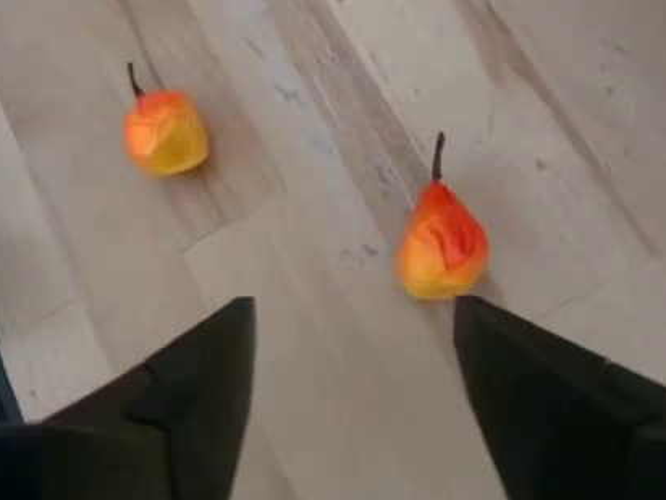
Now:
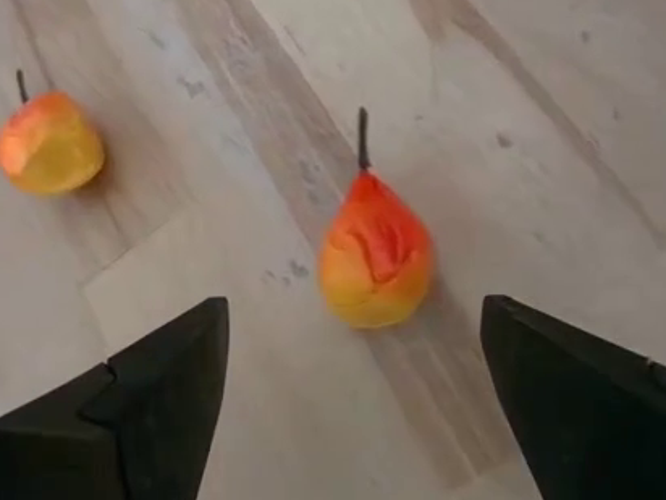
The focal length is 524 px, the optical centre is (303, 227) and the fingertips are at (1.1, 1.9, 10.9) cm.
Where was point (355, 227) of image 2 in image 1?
[432, 224]
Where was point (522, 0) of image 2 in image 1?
[565, 56]
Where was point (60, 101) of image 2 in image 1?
[181, 97]
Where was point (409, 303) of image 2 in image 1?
[467, 284]
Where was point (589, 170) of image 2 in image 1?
[603, 193]
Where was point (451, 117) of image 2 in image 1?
[503, 143]
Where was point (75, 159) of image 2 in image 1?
[190, 147]
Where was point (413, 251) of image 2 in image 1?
[475, 247]
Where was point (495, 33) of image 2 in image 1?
[542, 79]
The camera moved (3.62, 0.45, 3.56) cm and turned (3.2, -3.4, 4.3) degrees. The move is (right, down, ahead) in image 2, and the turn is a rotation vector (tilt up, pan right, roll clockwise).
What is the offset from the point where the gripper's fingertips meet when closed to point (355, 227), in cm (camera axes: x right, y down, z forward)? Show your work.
Match in image 1: (432, 224)
Lens distortion: small
Corrected for the turn = (432, 224) rotated by (-3.2, 3.4, -4.3) degrees = (466, 242)
Disparity in x = 466 - 355 = 111 px
Pixels from centre = 466 - 303 = 163 px
Depth = (focal length * move right - pixels from centre * move ahead) / disparity = (524 * 3.62 - 163 * 3.56) / 111 = (1896.88 - 580.28) / 111 = 1316.6 / 111 = 11.9 cm
Right of the camera = (x - centre x) * depth / focal length = (355 - 303) * 11.9 / 524 = 1.2 cm
Down from the camera = (y - centre y) * depth / focal length = (227 - 227) * 11.9 / 524 = 0.0 cm
Offset = (right, down, depth) - fingertips = (1.2, 0.0, 11.9) - (1.1, 1.9, 10.9) = (0.1, -1.9, 1.0) cm
Between the fingers? no
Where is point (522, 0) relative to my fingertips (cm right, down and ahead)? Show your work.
Match in image 1: (565, 56)
Lens distortion: small
Corrected for the turn = (565, 56) rotated by (-3.2, 3.4, -4.3) degrees = (587, 63)
Disparity in x = 587 - 522 = 65 px
Pixels from centre = 587 - 303 = 284 px
Depth = (focal length * move right - pixels from centre * move ahead) / disparity = (524 * 3.62 - 284 * 3.56) / 65 = (1896.88 - 1011.04) / 65 = 885.84 / 65 = 13.6 cm
Right of the camera = (x - centre x) * depth / focal length = (522 - 303) * 13.6 / 524 = 5.7 cm
Down from the camera = (y - centre y) * depth / focal length = (0 - 227) * 13.6 / 524 = -5.9 cm
Offset = (right, down, depth) - fingertips = (5.7, -5.9, 13.6) - (1.1, 1.9, 10.9) = (4.6, -7.8, 2.7) cm
Between the fingers? no
